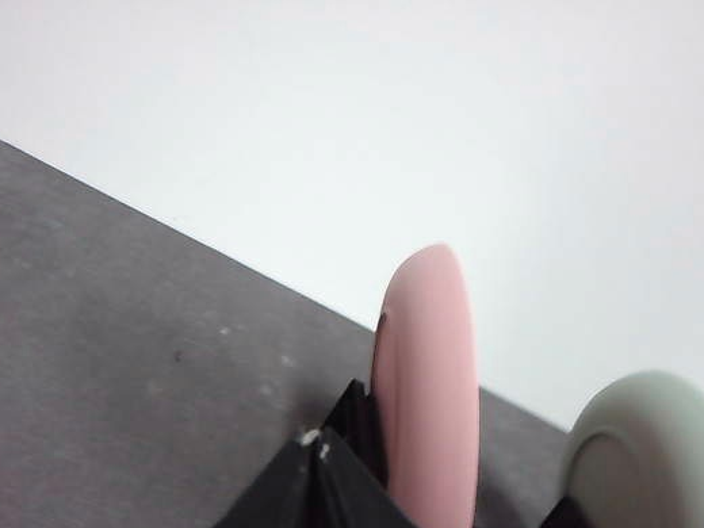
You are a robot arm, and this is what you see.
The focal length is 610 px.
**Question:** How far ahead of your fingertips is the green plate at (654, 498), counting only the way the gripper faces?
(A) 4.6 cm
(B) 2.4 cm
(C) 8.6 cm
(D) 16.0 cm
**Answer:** D

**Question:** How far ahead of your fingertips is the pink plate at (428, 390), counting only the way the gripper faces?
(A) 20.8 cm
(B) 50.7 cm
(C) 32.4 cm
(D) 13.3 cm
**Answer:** D

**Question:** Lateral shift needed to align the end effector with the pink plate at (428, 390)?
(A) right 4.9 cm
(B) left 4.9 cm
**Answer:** A

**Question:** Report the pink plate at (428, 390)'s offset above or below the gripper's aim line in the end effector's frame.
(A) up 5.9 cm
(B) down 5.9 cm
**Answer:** B

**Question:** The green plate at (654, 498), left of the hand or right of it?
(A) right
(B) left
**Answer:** A

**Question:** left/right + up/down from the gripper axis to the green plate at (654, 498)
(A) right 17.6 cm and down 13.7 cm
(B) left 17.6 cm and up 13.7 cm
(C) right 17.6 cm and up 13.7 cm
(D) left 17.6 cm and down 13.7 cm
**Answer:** A

